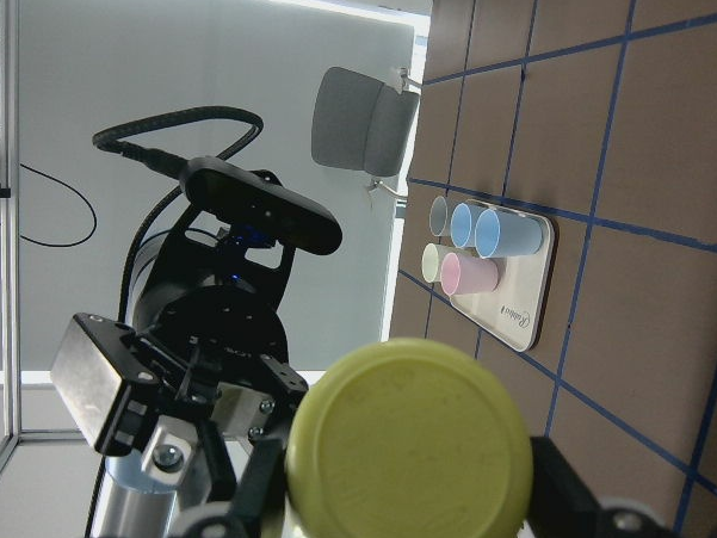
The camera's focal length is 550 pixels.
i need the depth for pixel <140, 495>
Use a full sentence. In camera coordinates, pixel <140, 495> has a depth of 0.288 meters.
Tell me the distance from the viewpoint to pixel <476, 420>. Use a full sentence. The camera is separated from pixel <476, 420> by 0.133 meters.
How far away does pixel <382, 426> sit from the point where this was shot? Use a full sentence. The distance from the camera to pixel <382, 426> is 0.134 meters.
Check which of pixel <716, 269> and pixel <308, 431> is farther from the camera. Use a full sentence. Measured from the camera, the farther of pixel <716, 269> and pixel <308, 431> is pixel <716, 269>.
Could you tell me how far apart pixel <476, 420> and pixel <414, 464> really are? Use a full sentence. A straight line from pixel <476, 420> to pixel <414, 464> would be 0.018 meters long.
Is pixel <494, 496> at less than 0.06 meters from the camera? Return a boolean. False
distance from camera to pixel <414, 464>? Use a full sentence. The range from the camera to pixel <414, 464> is 0.131 meters.
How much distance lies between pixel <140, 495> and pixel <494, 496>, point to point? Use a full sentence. Pixel <140, 495> and pixel <494, 496> sit about 0.225 meters from each other.
